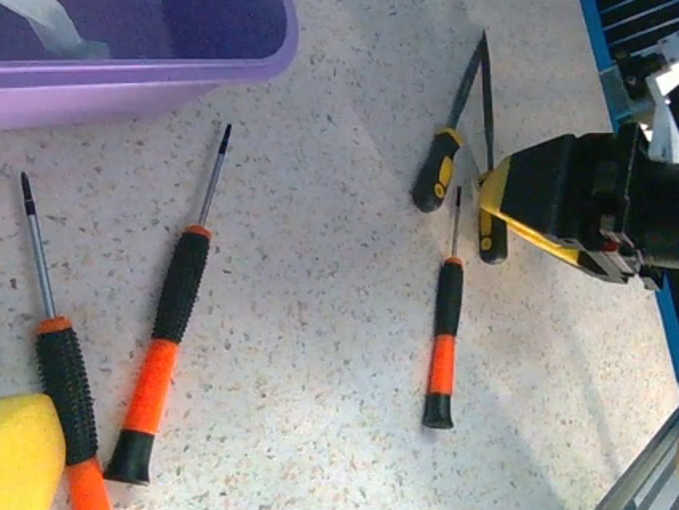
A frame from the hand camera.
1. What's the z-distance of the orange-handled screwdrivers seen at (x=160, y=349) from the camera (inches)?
9.0in from the camera.
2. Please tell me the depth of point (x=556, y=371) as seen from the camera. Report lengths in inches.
It's about 17.3in away.
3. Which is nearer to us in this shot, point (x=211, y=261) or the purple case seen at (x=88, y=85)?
That would be the purple case seen at (x=88, y=85).
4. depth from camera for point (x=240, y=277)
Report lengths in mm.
It's 270mm away.
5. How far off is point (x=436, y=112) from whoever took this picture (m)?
That's 0.389m.
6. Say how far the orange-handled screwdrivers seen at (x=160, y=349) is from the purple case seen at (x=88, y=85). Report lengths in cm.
That's roughly 10.4cm.
